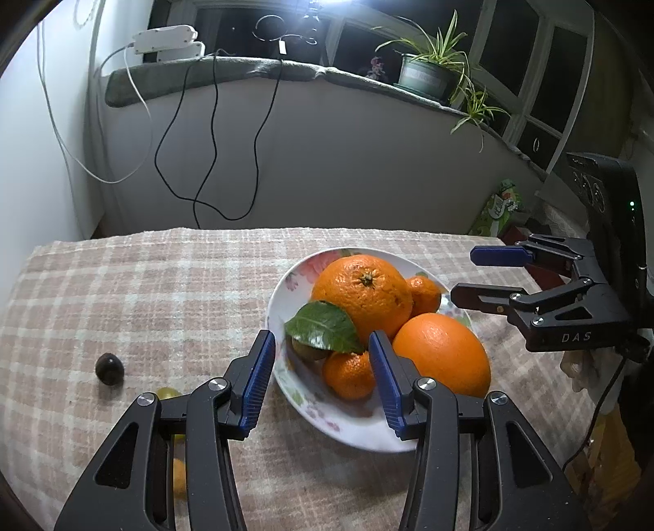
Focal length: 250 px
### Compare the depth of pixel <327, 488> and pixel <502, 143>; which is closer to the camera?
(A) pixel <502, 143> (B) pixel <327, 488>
B

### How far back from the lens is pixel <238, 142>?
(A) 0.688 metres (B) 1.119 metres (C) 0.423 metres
C

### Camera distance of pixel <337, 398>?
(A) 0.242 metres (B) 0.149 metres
B

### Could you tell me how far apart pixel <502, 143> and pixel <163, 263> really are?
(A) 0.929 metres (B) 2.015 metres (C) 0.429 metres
A

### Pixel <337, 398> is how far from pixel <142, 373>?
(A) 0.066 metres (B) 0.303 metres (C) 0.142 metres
C

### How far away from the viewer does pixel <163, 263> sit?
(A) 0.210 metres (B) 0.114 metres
A

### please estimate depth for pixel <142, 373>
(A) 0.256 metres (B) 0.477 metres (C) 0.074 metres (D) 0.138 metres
D

